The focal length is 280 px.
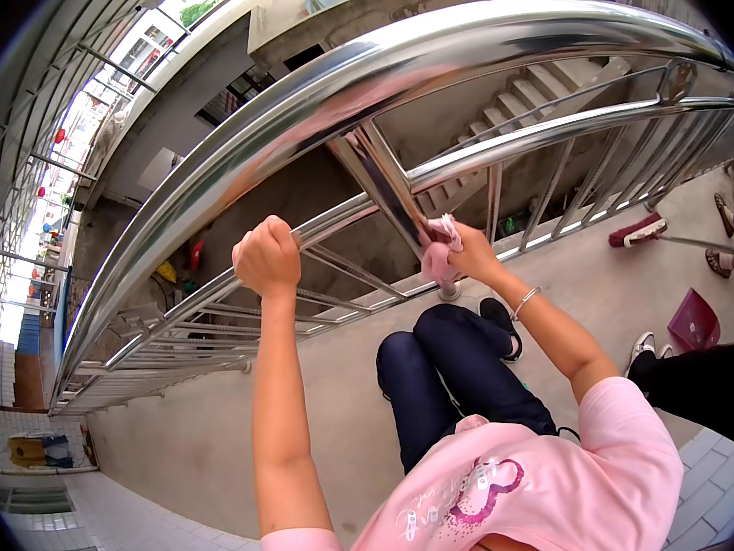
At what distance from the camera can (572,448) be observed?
182mm

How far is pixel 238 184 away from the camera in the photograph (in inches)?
7.93

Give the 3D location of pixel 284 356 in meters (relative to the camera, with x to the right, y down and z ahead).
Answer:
(-0.095, 0.092, 0.309)

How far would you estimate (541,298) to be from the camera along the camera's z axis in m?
0.356

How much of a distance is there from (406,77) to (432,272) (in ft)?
1.200

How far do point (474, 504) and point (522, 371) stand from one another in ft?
2.530

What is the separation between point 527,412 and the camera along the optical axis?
45.8 centimetres

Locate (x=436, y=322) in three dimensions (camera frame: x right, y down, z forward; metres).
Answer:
(0.148, 0.099, 0.588)

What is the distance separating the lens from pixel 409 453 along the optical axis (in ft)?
1.752

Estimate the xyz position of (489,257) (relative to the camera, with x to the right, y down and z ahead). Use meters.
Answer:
(0.190, -0.029, 0.411)

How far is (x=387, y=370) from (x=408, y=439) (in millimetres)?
164

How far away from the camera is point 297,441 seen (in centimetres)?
27.3

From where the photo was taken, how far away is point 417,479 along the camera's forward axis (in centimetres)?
27.8

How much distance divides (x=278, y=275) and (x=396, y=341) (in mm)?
367

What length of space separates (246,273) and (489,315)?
81.2 centimetres

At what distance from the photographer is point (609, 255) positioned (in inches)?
29.50

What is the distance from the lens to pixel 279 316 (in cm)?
32.8

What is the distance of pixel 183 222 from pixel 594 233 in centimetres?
123.4
